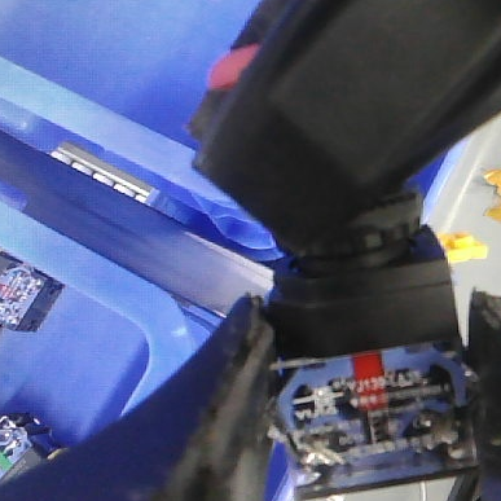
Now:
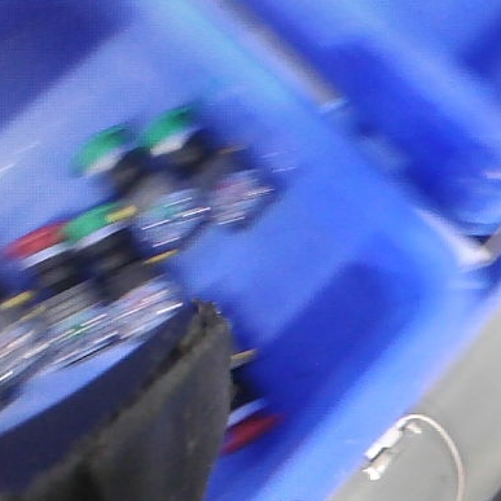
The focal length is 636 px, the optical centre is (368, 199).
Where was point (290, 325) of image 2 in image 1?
[111, 406]
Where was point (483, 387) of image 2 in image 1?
hidden
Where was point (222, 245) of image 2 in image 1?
[19, 348]
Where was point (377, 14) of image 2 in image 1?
[40, 97]
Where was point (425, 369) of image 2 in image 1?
hidden
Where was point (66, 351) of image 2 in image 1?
out of view
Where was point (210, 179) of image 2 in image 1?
out of view
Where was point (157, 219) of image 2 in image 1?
out of view
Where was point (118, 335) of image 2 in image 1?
out of view
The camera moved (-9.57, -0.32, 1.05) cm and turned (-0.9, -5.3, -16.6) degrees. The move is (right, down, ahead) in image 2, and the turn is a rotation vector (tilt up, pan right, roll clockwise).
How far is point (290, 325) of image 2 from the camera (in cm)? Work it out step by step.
Same point in image 1: (111, 406)
Lens distortion: small
Corrected for the turn = (111, 406) rotated by (0.9, 5.3, 16.6) degrees = (133, 318)
Shift in x = 133 − 290 = -157 px
Pixels from centre = 133 − 368 = -235 px
Depth = (focal length × move right − pixels from centre × move ahead) / shift = (636 × (-9.57) − (-235) × 1.05) / (-157) = (-6086.52 − (-246.75)) / (-157) = -5839.77 / (-157) = 37.2 cm
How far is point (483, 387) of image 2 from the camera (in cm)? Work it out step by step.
Same point in image 1: hidden, so can't triangulate
Estimated depth ≈ 103.0 cm
